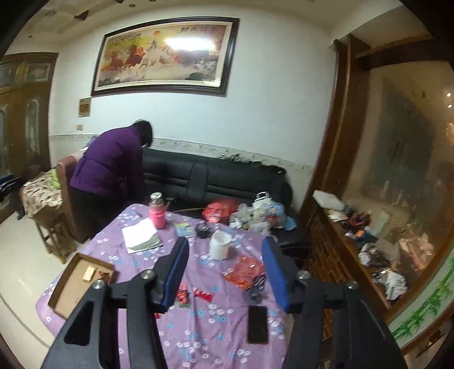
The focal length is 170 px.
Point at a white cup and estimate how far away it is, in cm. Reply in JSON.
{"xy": [219, 244], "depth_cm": 70.8}
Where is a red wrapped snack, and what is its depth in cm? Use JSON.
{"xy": [102, 276], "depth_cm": 50.0}
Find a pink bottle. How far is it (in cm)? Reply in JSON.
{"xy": [157, 211], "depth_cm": 80.6}
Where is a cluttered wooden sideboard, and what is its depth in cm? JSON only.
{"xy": [366, 247], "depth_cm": 73.8}
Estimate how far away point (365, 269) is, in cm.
64.0
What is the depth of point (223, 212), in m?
1.510
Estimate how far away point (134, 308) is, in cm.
6.1
